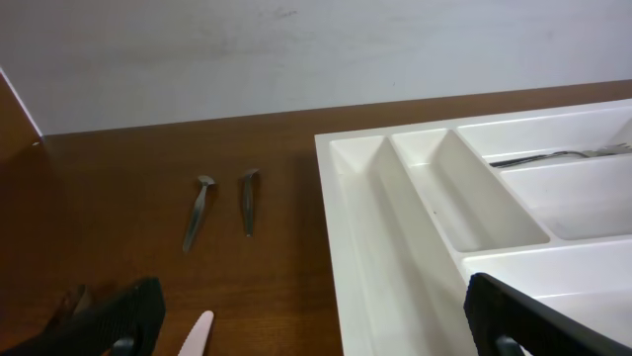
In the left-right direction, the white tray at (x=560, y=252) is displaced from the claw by 18 cm right.
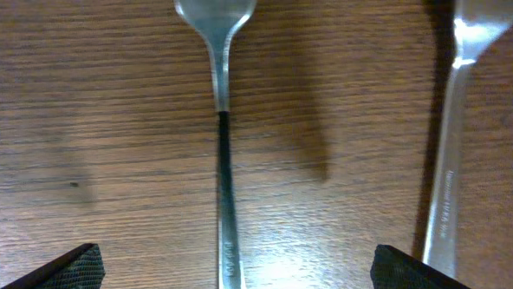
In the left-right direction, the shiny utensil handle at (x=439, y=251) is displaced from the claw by 10 cm right.
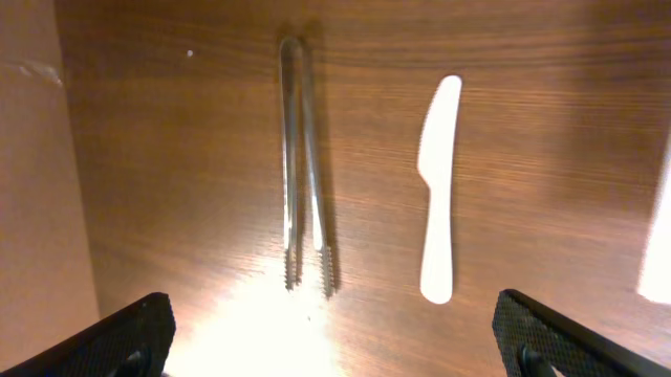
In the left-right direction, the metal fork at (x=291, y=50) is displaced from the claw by 4 cm left.
